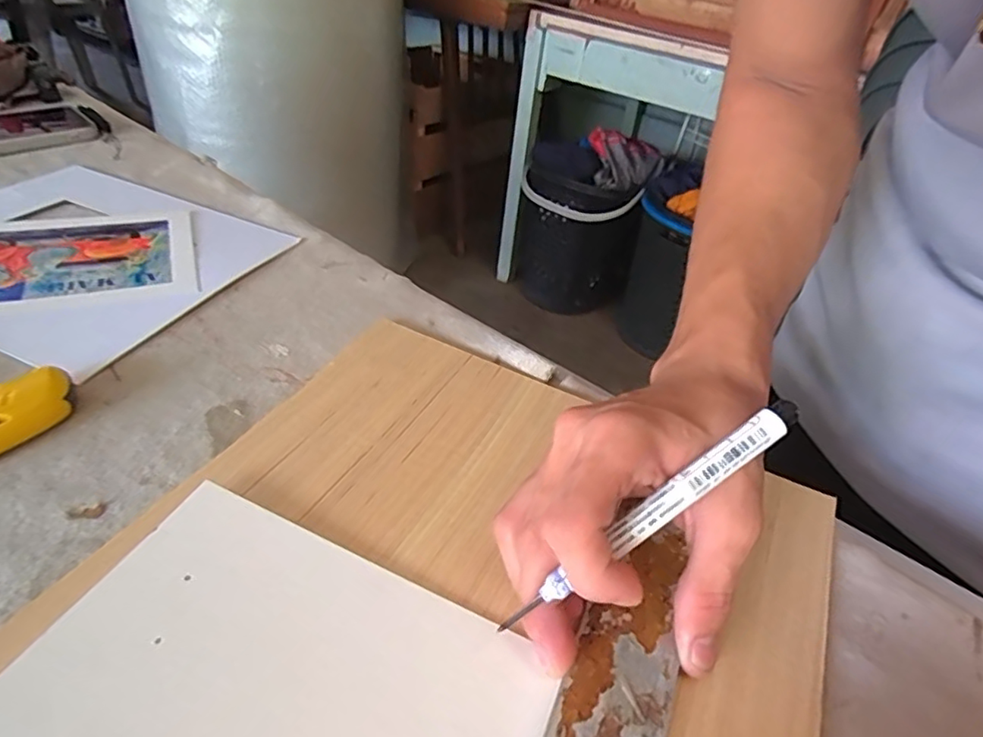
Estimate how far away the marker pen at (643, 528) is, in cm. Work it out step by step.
Opposite edges: (496, 632), (795, 405)
True size across the view ≈ 13.2 cm
Apparent size = √((795 − 496)² + (632 − 405)²) = 375 px
Focal length ≈ 580 px
Distance from the camera = focal length × true size ÷ apparent size = 580 × 13.2 ÷ 375 = 20.4 cm
